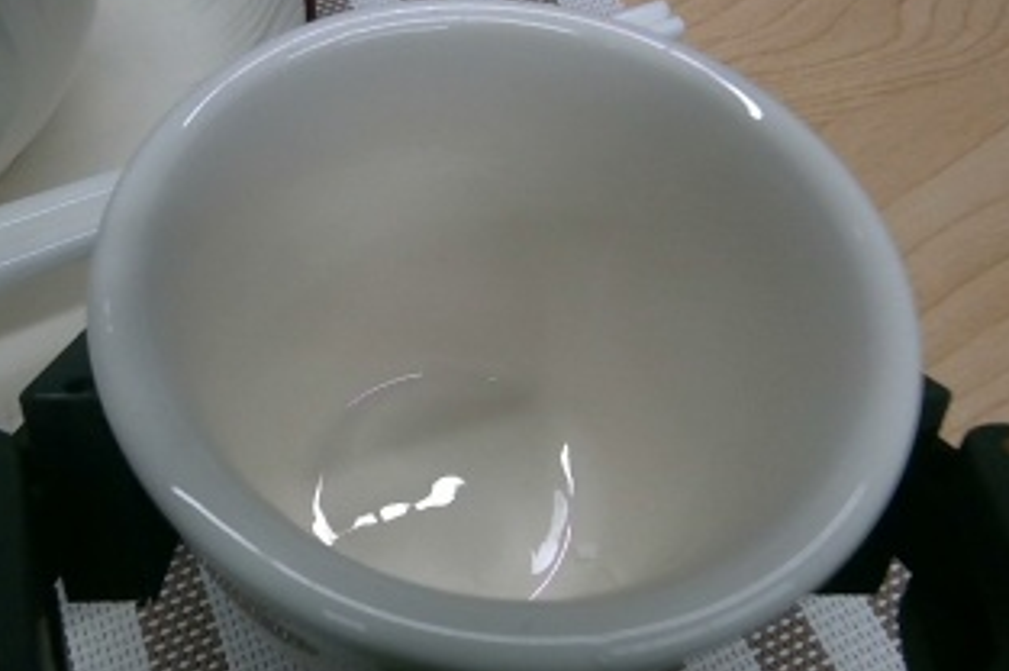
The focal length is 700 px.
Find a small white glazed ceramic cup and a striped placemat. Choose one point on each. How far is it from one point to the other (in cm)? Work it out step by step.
Small white glazed ceramic cup: pixel (578, 466), depth ≈ 11.2 cm
Striped placemat: pixel (175, 656), depth ≈ 11.1 cm
Difference in the image plane ≈ 7.1 cm
Depth difference = 11.2 − 11.1 = 0.1 cm
Total distance = √(difference in the image plane² + depth difference²) = √(7.1² + 0.1²) = 7.1 cm
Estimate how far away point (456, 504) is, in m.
0.11
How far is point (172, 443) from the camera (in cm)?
6.3
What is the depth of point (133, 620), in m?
0.11
